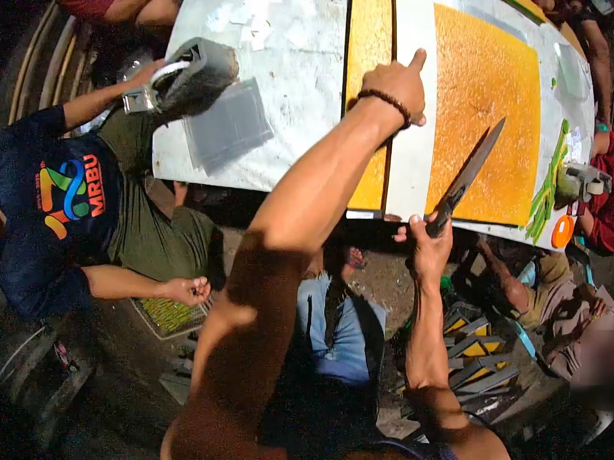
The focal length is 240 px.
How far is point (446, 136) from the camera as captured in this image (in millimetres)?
326

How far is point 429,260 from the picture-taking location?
33.1cm

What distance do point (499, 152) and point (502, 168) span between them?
0.032 meters

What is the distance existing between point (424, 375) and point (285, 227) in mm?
362

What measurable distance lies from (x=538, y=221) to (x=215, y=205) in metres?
1.102

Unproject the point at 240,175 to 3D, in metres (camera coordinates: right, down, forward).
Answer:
(-0.119, -0.097, 0.402)

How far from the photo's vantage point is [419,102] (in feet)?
0.732

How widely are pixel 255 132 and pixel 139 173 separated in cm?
47.6

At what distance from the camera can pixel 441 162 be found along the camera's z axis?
343mm

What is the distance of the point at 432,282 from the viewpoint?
33.3 cm

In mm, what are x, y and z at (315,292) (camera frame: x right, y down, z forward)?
(24, 182, 672)

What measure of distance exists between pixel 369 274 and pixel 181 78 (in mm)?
1161

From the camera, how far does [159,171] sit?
40.7 cm

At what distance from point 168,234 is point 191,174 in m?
0.267

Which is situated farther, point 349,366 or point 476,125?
point 349,366

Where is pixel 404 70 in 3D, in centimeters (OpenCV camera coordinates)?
(11.7, -20.2, 22.8)

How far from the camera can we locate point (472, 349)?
71.5 centimetres

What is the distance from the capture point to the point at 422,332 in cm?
33.8

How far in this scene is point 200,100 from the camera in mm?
348
